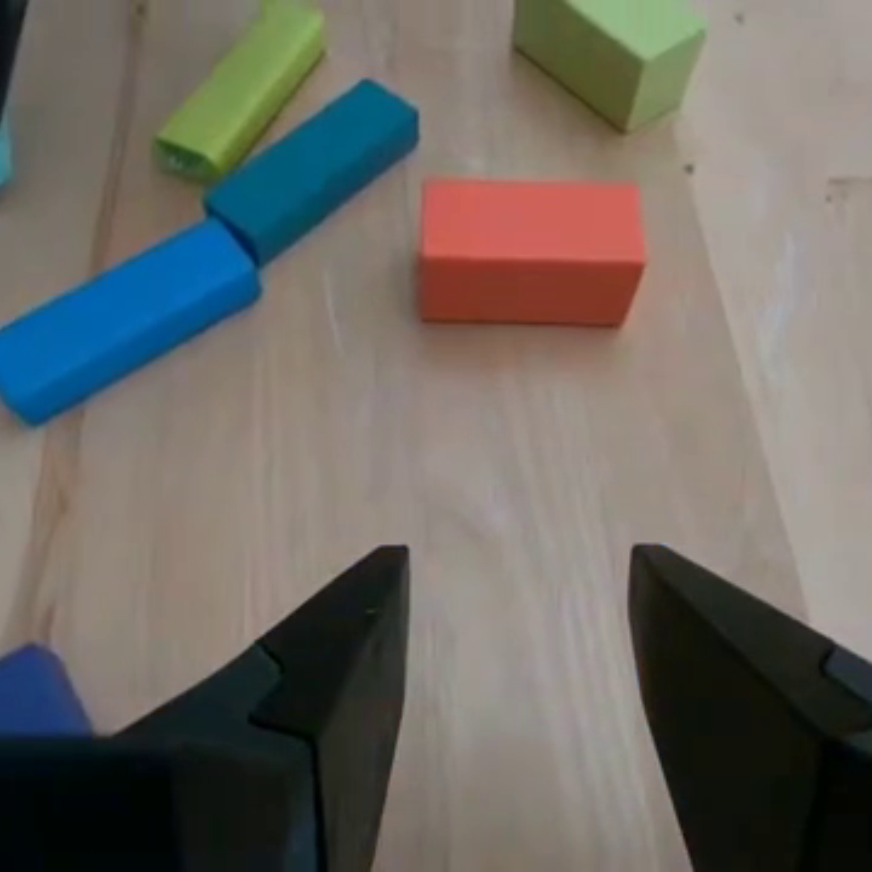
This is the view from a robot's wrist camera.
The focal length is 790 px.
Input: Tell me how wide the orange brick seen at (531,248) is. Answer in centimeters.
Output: 3.9 cm.
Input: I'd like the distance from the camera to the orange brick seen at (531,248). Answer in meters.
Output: 0.210 m.
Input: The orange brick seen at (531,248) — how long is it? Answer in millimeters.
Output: 60 mm.
